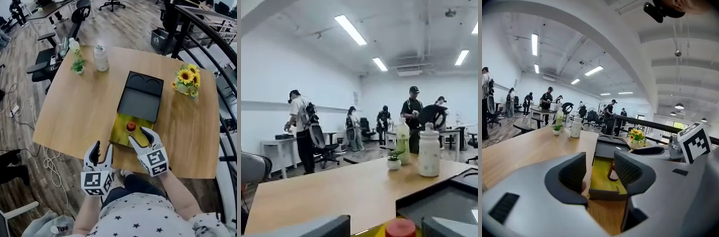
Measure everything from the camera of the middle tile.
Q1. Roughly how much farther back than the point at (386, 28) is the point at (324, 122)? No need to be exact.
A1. 2 ft

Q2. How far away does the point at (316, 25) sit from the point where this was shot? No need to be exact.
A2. 11 ft

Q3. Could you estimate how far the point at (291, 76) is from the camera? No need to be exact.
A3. 12 ft

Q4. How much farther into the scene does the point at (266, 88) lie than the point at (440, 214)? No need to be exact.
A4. 9 ft

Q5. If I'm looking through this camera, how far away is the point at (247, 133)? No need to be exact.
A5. 8 ft

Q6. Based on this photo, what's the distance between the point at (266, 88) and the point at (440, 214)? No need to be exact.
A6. 11 ft

